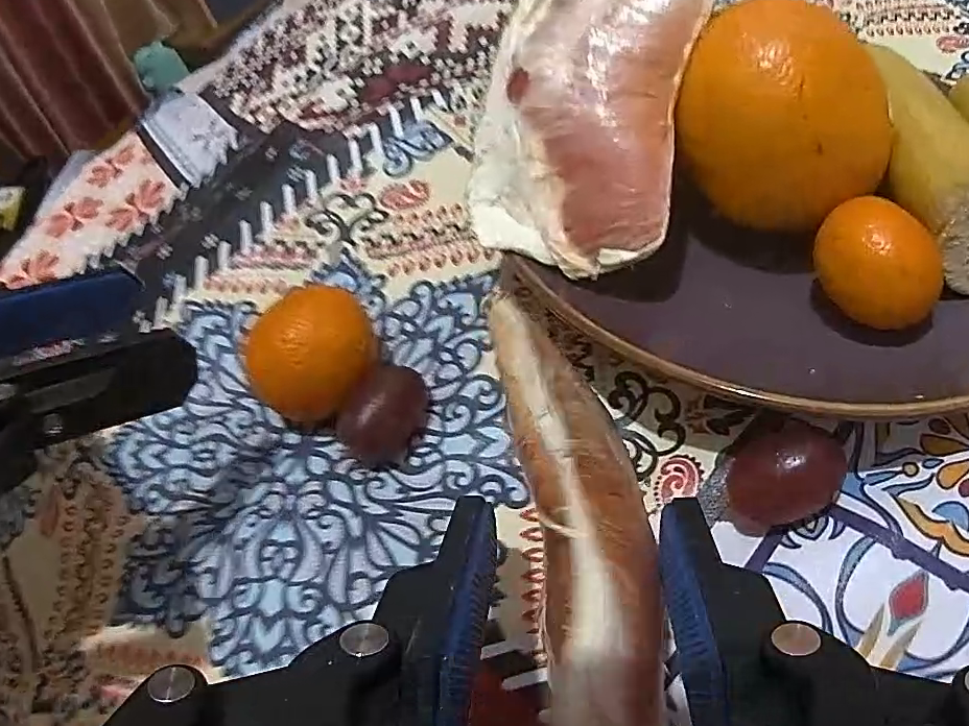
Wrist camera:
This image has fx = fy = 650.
In which direction, left or right, would the small tangerine at 879,261 travel across the frame if it were brought toward the middle? Return JSON.
Answer: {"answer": "left"}
Scanning the image column by column from right to left, which do you reach first, the small tangerine at 879,261 or the pomelo segment at 585,559? Return JSON.
Answer: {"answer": "the small tangerine"}
If you stood in front of the camera looking at it, would the brown plate at 757,339 be on your left? Return JSON.
Answer: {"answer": "yes"}
Should I advise someone starting from the pomelo segment at 585,559 to search to the right in the image for the dark chestnut at 381,410? Return JSON.
Answer: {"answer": "no"}
